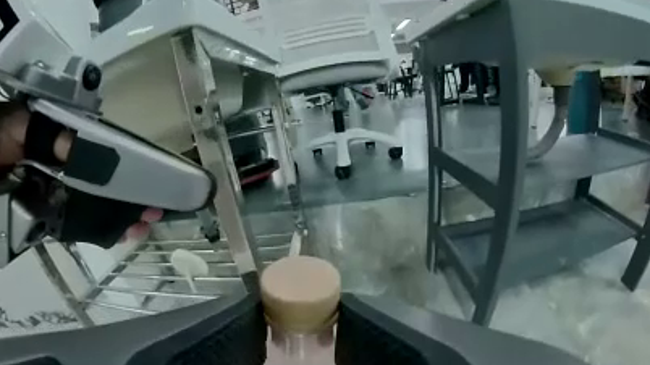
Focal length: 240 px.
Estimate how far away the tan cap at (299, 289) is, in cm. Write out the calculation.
Real size ~ 3.5 cm
Opposite edges: (299, 255), (299, 335)
Size in pixels = 335 - 255 = 80 px
Distance from the camera = focal length * real size / size in pixels = 240 * 3.5 / 80 = 10.5 cm
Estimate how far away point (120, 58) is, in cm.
23.8
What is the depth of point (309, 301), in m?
0.09
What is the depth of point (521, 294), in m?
0.57
